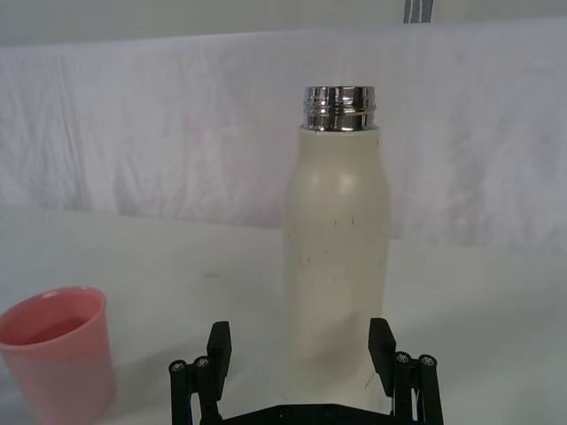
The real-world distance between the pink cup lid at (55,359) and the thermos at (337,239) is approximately nineteen centimetres.
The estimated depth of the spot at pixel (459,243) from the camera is fifty-nine centimetres.
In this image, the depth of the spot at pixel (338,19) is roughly seventy-one centimetres.
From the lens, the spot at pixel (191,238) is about fifty-seven centimetres away.
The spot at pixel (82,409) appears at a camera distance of twenty-four centimetres.
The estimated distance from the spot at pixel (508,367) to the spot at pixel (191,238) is forty-five centimetres.
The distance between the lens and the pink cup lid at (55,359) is twenty-two centimetres.
